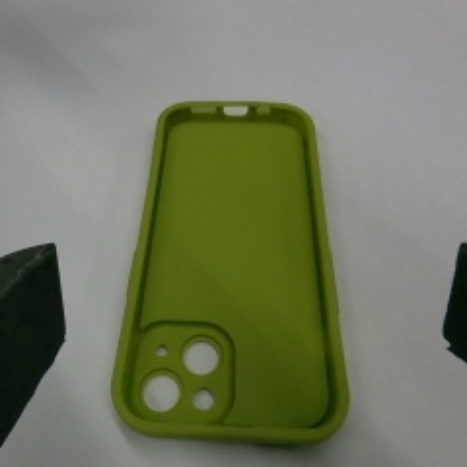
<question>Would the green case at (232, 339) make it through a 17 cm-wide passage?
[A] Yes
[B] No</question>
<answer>A</answer>
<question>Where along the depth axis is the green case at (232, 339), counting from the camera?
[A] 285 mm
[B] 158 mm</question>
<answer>B</answer>
